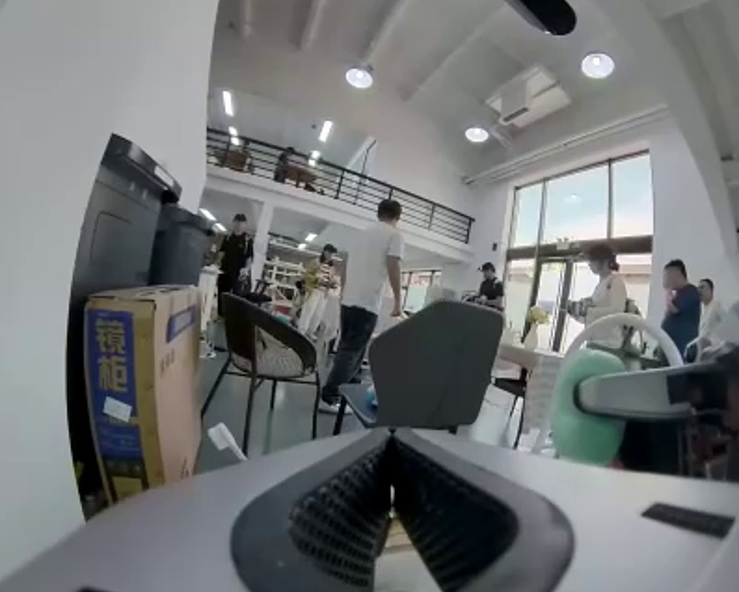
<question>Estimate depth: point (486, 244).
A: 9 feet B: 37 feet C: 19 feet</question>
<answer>C</answer>
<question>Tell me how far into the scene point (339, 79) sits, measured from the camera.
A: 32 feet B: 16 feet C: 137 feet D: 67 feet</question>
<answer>B</answer>
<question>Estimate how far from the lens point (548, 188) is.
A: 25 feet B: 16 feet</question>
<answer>B</answer>
